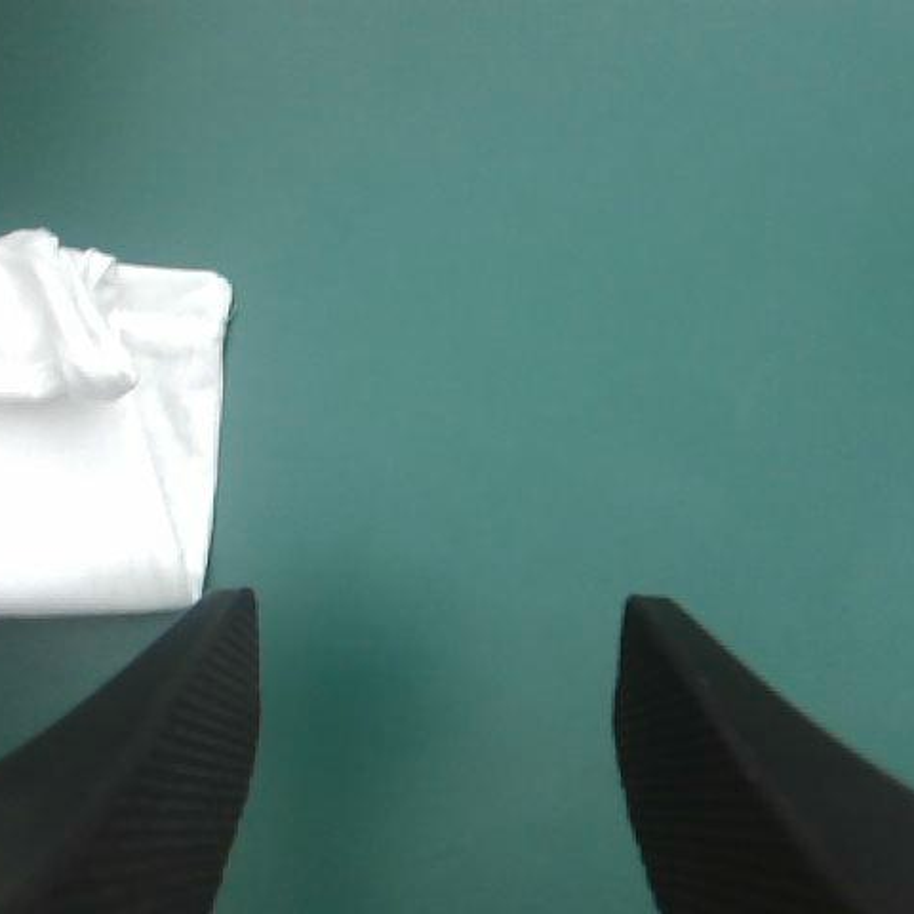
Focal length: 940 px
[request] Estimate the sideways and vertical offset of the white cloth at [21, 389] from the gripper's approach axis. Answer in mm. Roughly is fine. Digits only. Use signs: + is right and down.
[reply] [-140, 33]
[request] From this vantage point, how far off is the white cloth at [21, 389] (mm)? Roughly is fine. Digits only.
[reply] 323
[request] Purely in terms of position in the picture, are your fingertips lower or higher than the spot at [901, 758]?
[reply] higher
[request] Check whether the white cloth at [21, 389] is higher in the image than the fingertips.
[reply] yes
